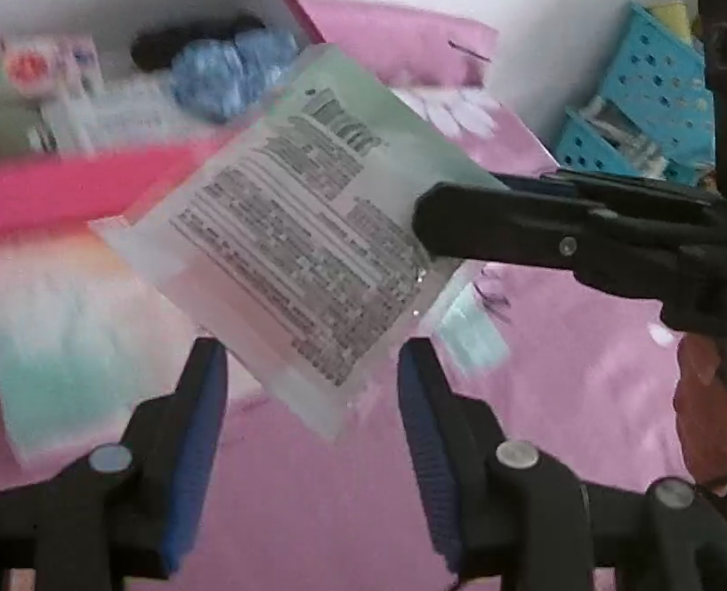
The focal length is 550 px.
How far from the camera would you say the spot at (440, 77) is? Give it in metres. 0.580 m
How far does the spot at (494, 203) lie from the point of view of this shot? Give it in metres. 0.143 m
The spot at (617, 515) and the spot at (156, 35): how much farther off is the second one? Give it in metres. 0.235 m
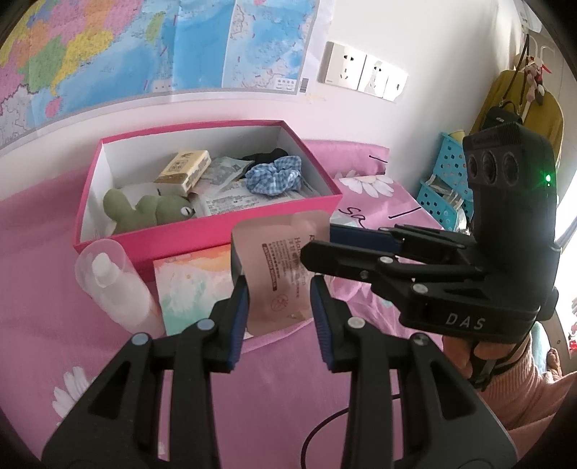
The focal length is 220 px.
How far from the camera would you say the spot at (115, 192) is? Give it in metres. 0.173 m
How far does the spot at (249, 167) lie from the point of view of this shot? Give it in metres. 0.296 m
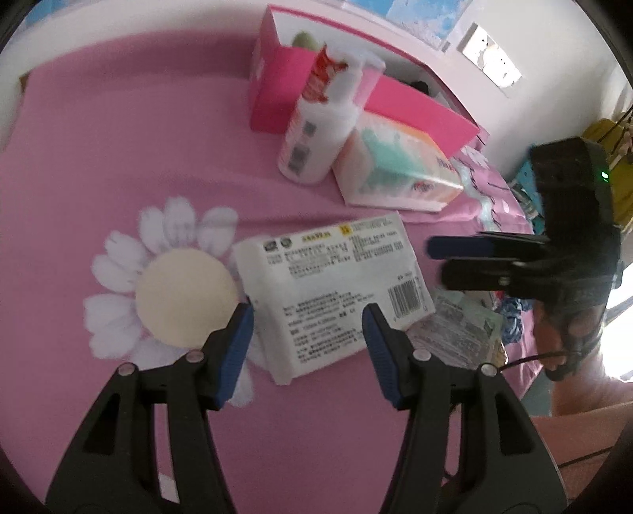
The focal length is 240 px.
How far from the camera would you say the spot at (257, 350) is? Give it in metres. 0.126 m
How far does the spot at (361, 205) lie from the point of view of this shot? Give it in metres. 0.199 m
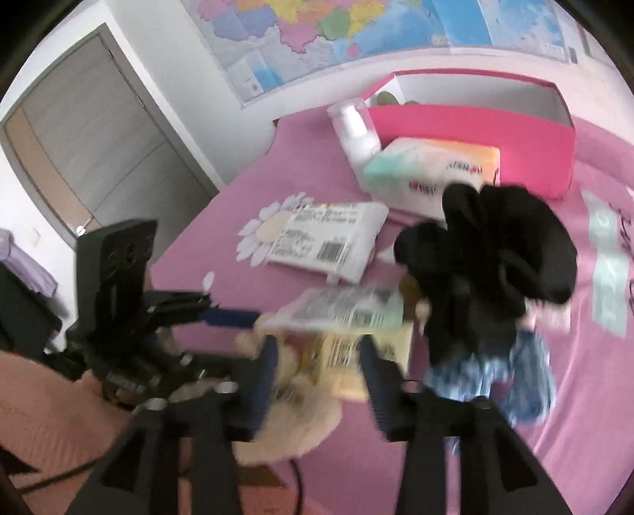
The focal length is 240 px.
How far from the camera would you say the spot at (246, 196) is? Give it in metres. 0.430 m
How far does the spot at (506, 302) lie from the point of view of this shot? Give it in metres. 0.083 m
